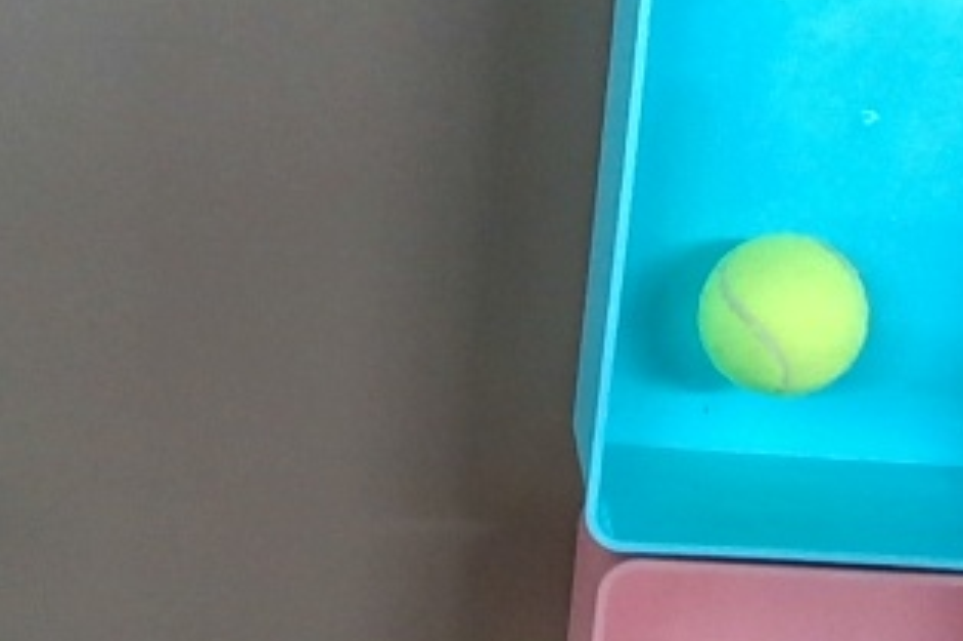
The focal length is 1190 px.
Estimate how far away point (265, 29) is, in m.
0.497
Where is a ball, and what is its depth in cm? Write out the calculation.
Position in the image: (786, 311)
Opposite edges: (697, 314), (869, 314)
Apparent span = 869 − 697 = 172 px
Physical span ≈ 6.6 cm
Depth = focal length × physical span / apparent span = 1190 × 6.6 / 172 = 45.7 cm
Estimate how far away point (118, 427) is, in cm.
53.4
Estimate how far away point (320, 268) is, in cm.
51.8
